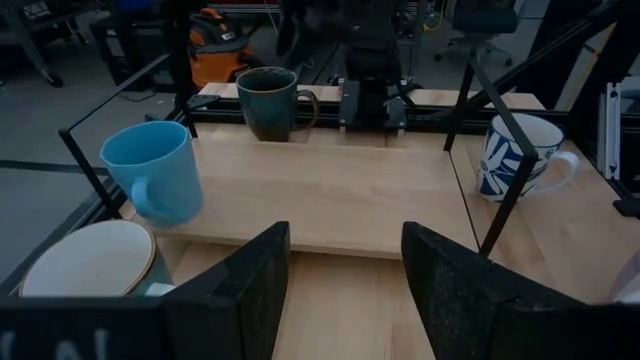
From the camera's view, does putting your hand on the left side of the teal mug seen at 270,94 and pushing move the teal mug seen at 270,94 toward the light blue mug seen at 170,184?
no
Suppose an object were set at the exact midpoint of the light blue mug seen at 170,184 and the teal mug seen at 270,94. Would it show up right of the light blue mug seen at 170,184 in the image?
yes
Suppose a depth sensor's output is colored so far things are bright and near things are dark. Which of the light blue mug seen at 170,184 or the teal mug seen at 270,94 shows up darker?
the light blue mug
